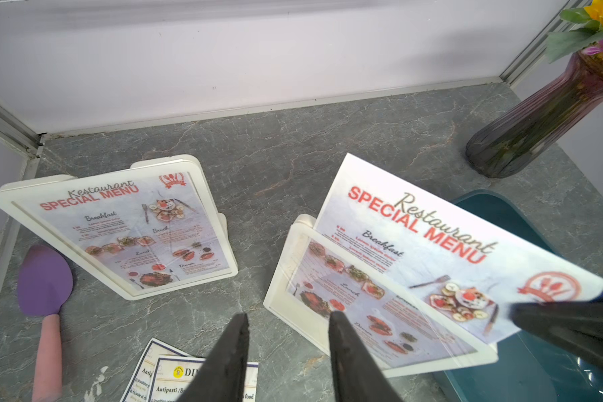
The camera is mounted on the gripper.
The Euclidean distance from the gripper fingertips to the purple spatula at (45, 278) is 447 millimeters.
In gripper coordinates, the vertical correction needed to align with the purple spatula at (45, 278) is 171 millimeters down.
